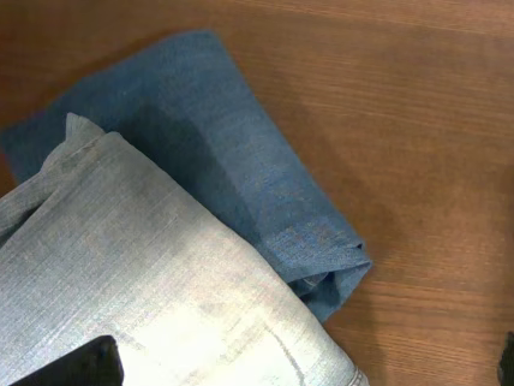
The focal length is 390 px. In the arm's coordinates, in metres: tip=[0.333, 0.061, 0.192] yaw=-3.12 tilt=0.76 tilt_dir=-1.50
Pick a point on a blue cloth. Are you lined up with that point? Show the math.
Blue cloth: at (172, 98)
Where the gripper would land, going straight down: (322, 346)
Error right in the picture ~ -0.112 m
Error up in the picture ~ 0.175 m
Picture right, in the arm's axes = (cos(yaw), sin(yaw)) = (cos(-3.12), sin(-3.12)) = (-1.000, -0.022)
Picture up, in the arm's axes = (-sin(yaw), cos(yaw)) = (0.022, -1.000)
Move = error right * picture right + error up * picture up = -0.112 * (-1.000, -0.022) + 0.175 * (0.022, -1.000) = (0.116, -0.173) m
New position = tip + move = (0.333, 0.061) + (0.116, -0.173) = (0.449, -0.112) m
Length of the move = sqrt(0.116**2 + (-0.173)**2) = 0.208 m
Lined up (within 0.02 m)? 0.208 >= 0.02, so no
